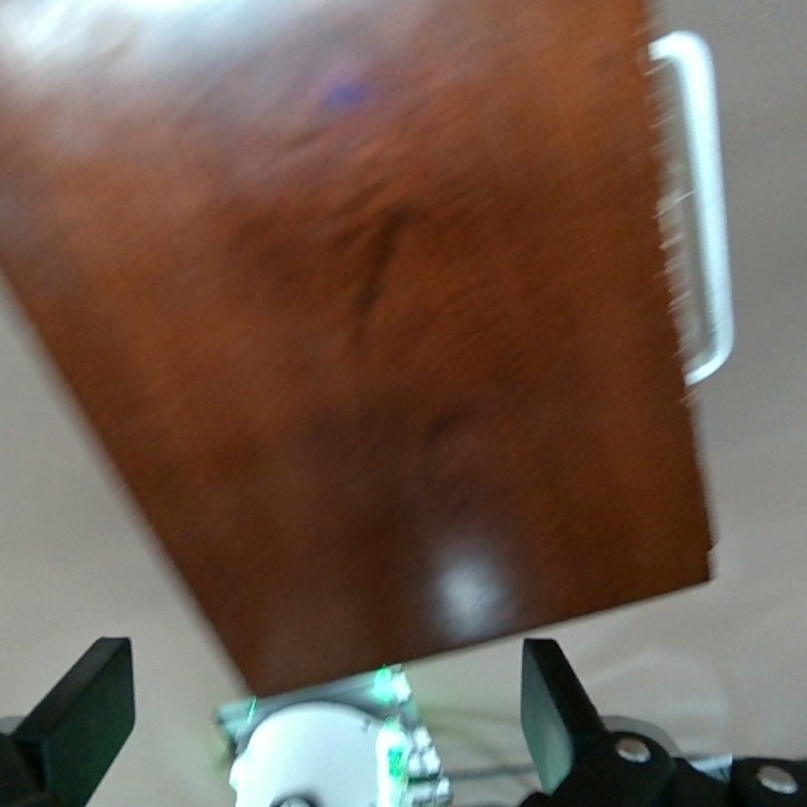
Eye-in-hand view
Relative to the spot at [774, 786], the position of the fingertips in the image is higher.
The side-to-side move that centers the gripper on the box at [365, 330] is 8 mm to the right.
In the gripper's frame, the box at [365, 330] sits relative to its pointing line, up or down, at 83 mm up.
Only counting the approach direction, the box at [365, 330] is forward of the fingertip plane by 113 mm.
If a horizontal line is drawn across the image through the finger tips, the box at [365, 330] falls above it.
